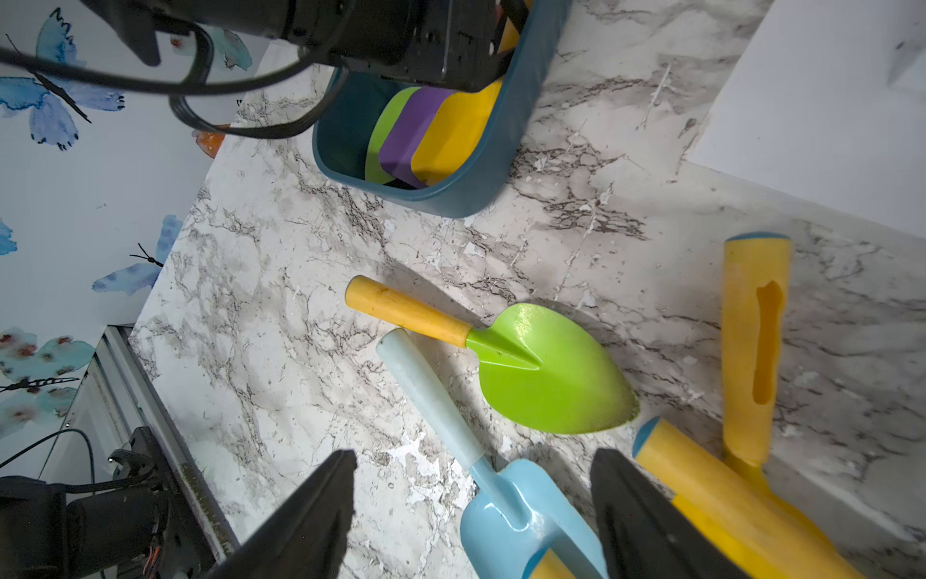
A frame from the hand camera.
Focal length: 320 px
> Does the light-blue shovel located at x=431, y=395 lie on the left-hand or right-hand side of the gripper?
Left, that's it.
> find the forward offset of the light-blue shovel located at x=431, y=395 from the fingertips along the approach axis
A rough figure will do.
10 centimeters forward.
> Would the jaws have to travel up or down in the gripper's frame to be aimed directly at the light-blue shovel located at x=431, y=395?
The gripper should go down.
